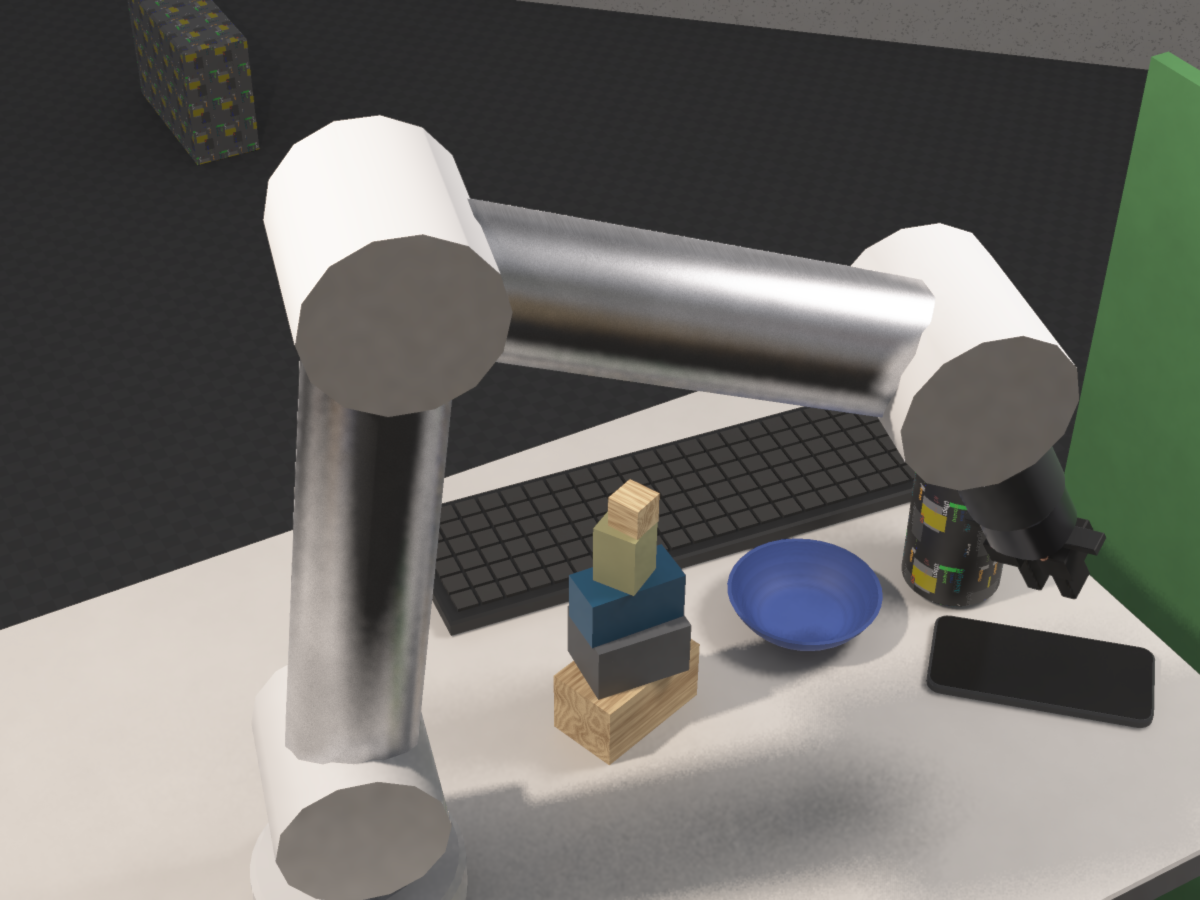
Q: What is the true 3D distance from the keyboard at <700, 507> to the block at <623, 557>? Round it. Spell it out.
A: twenty-six centimetres
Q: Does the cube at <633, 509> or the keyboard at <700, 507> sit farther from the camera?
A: the keyboard
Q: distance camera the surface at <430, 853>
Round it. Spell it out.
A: one hundred fourteen centimetres
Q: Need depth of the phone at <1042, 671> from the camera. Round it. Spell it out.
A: one hundred thirty-seven centimetres
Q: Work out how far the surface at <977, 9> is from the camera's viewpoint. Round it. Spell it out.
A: three hundred eighty-nine centimetres
